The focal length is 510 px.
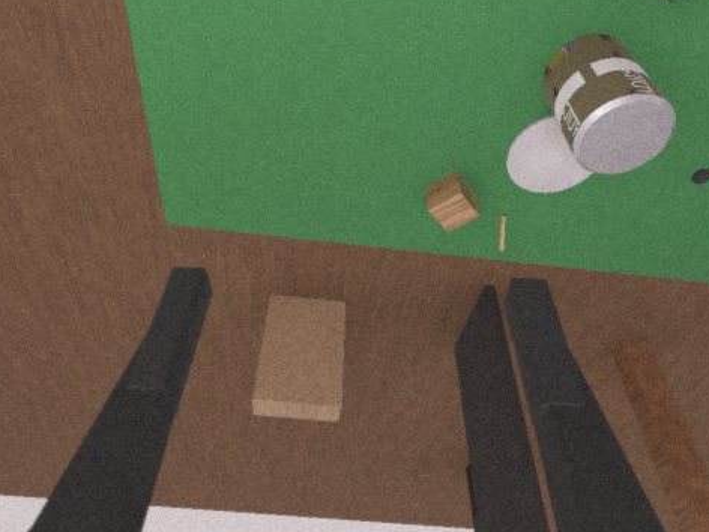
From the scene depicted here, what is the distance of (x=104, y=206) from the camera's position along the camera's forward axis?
1728 millimetres

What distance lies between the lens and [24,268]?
1981 mm

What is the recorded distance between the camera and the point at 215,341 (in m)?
2.35

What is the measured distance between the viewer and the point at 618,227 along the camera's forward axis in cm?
61.2

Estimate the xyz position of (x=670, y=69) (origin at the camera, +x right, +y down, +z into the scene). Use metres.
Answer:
(0.290, -0.180, 0.463)

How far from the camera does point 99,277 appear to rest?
2013mm

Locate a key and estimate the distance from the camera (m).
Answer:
(708, 175), 0.547 m

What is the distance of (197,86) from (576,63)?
343 millimetres

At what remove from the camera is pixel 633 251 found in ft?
2.11

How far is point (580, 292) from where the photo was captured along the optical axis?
2024 millimetres

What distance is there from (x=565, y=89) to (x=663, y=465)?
2.02 metres

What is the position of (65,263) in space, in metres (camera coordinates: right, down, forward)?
(-1.129, -0.009, 1.956)

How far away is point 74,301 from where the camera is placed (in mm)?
2136

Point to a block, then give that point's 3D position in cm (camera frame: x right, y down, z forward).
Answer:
(452, 202), at (10.4, -6.8, 53.4)

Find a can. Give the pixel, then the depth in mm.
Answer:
[606,105], 374 mm

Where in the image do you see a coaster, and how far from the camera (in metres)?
[544, 158], 0.534 metres

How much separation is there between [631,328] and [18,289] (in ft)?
8.48
